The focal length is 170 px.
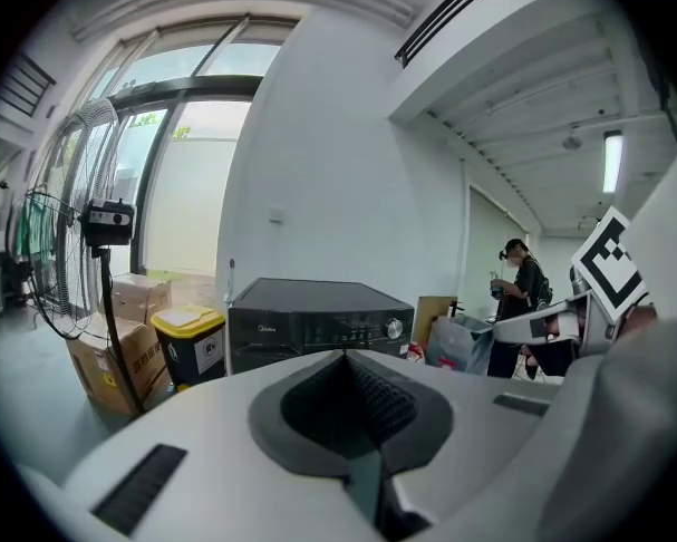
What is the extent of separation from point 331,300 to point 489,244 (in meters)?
2.799

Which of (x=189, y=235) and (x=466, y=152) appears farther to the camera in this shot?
(x=466, y=152)

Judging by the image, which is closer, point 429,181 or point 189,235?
point 189,235

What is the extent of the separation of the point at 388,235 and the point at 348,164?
0.660 m

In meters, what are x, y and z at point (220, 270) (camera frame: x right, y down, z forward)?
(-0.789, -0.002, 0.999)

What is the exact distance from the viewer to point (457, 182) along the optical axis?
1.596 meters

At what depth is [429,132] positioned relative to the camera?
1.348 metres

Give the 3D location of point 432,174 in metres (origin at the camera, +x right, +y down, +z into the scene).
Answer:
(0.955, -0.990, 1.448)

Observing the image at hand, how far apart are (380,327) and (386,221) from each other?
3.440ft

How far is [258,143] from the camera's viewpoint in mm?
967

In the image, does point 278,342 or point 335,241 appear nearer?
point 278,342

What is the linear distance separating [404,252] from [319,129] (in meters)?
1.236

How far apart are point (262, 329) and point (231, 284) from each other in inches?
13.41

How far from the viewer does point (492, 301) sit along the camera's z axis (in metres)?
2.233

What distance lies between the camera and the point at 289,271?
3.764ft

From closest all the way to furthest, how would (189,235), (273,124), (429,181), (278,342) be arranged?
(278,342) < (273,124) < (189,235) < (429,181)

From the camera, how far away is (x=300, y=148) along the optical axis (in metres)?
1.061

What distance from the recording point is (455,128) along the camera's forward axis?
1340 millimetres

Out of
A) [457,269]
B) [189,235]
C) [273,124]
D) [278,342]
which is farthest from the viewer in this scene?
[457,269]

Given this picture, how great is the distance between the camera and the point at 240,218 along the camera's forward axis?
100.9cm

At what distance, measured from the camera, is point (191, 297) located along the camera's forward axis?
45.99 inches

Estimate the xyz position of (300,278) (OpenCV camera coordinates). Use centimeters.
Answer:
(-26.8, 5.1, 117.5)

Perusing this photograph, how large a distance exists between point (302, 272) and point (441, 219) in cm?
146.5
